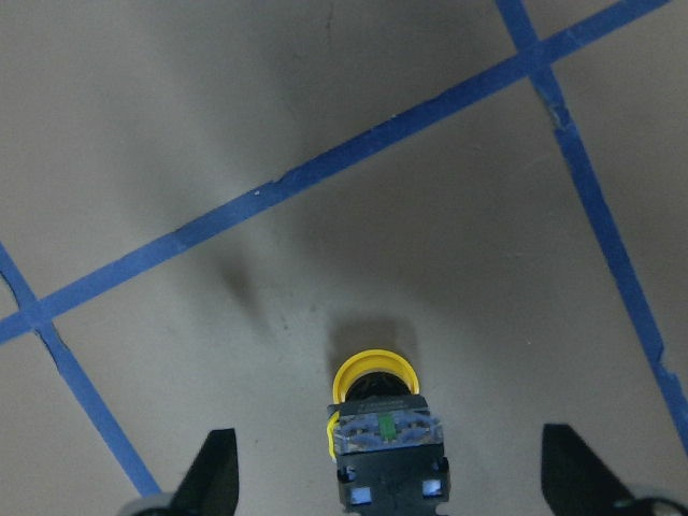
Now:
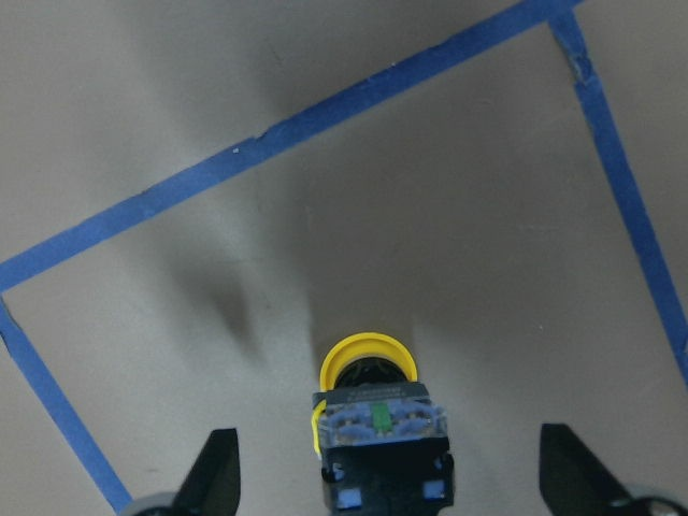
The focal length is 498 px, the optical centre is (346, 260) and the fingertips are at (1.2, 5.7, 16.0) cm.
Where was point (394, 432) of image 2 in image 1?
[398, 439]
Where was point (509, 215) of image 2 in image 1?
[498, 244]
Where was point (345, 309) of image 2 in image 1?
[355, 328]
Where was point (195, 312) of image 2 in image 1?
[221, 332]
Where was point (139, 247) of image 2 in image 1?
[172, 277]
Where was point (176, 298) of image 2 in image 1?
[205, 321]
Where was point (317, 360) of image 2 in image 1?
[330, 374]
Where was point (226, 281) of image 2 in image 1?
[249, 305]
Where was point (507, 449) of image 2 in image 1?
[501, 452]
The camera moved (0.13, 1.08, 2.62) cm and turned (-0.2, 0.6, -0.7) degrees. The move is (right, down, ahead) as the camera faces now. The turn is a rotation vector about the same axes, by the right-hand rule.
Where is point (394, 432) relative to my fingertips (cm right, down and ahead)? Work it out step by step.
Match in image 1: (398, 439)
Lens distortion: small
Without the rotation = (398, 439) rotated by (0.2, -0.6, 0.7) degrees = (390, 437)
Parallax in y = 437 - 432 = 5 px, too small to triangulate
Depth by eye ~ 13.3 cm
Right of the camera = (x - centre x) * depth / focal length = (394 - 346) * 13.3 / 498 = 1.3 cm
Down from the camera = (y - centre y) * depth / focal length = (432 - 260) * 13.3 / 498 = 4.6 cm
From the fingertips = (right, down, depth) - fingertips = (1.3, 4.6, 13.3) - (1.2, 5.7, 16.0) = (0.1, -1.1, -2.7) cm
Would closing now pinch that exact spot? maybe
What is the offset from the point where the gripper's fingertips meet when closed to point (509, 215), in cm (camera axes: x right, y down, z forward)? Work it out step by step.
Match in image 1: (498, 244)
Lens distortion: small
Without the rotation = (498, 244) rotated by (0.2, -0.6, 0.7) degrees = (493, 244)
Parallax in y = 244 - 215 = 29 px
Pixels from centre = 244 - 260 = -16 px
Depth = (focal length * move down - pixels from centre * move ahead) / parallax = (498 * 1.08 - (-16) * 2.62) / 29 = (537.84 - (-41.92)) / 29 = 579.76 / 29 = 20.0 cm
Right of the camera = (x - centre x) * depth / focal length = (509 - 346) * 20.0 / 498 = 6.5 cm
Down from the camera = (y - centre y) * depth / focal length = (215 - 260) * 20.0 / 498 = -1.8 cm
From the fingertips = (right, down, depth) - fingertips = (6.5, -1.8, 20.0) - (1.2, 5.7, 16.0) = (5.3, -7.5, 4.0) cm
Would closing now pinch that exact spot? no
